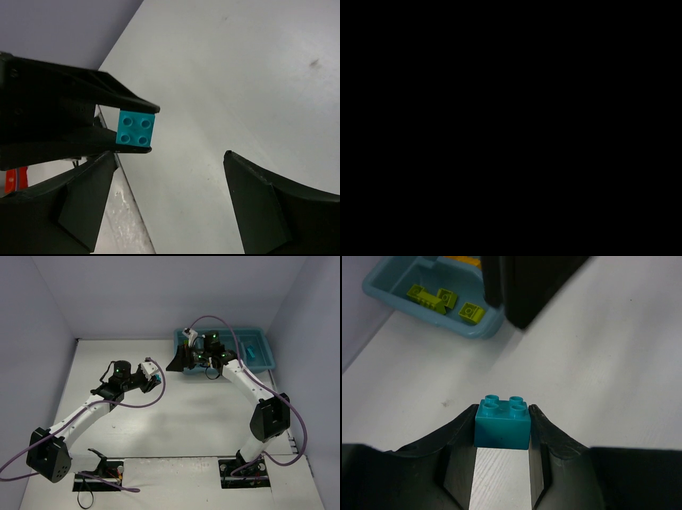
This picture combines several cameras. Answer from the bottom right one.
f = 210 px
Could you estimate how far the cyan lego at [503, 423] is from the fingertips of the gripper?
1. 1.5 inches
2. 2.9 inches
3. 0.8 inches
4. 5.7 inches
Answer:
1
